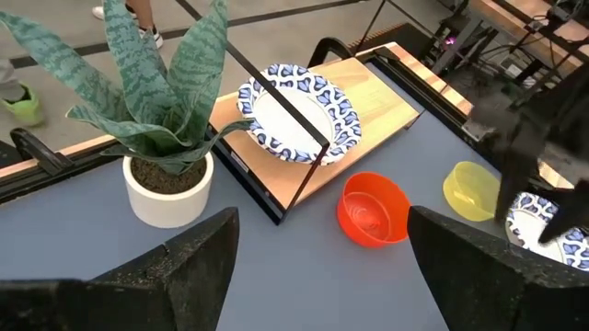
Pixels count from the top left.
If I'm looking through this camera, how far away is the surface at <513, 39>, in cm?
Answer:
197.5 cm, roughly.
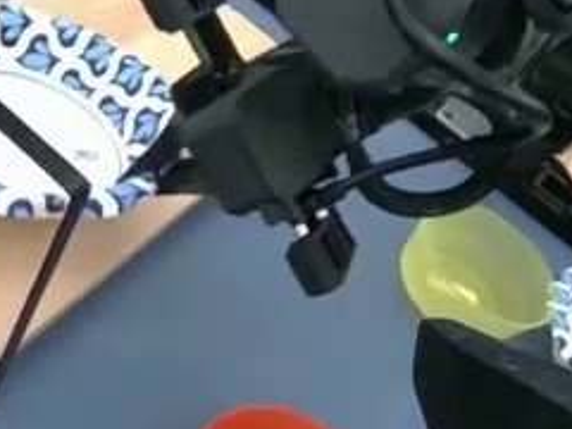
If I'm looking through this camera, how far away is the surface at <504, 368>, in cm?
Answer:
9.3 cm, roughly.
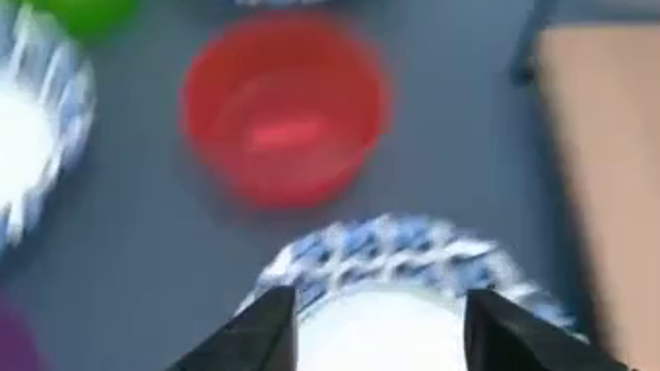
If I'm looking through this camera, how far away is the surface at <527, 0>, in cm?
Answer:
50.7 cm, roughly.
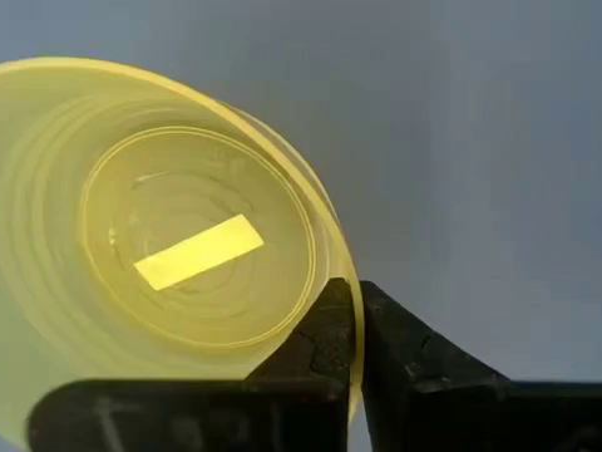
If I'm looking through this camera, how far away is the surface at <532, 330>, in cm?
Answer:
12.6 cm, roughly.
